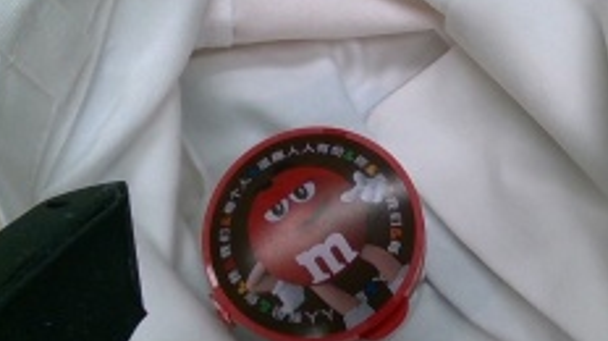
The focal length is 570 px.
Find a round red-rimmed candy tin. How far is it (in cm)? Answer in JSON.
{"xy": [315, 232], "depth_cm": 15.9}
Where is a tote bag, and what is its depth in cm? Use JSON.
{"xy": [496, 27], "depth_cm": 22.2}
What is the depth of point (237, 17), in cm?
23.3
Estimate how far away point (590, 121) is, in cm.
22.0
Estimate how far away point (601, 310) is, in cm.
20.6
